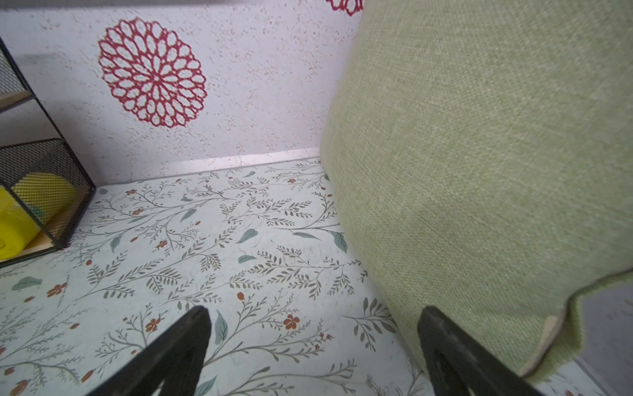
Check if the spot at column 370, row 353 is closer to camera than the spot at column 295, row 188.
Yep.
Report the point-to-point distance between the spot at column 370, row 353 and the green pillow at column 479, row 154. I need it in millimetres.
174 mm.
Work out which of the green pillow at column 479, row 154 and the spot at column 232, row 107 is closer to the camera.
The green pillow at column 479, row 154.
Work out how far the spot at column 162, row 337 is from the camera's viewpoint. I need it in millimetres.
74 mm.
Guess how far the spot at column 329, row 337 is from the lens. I need it in millimetres.
207 mm.
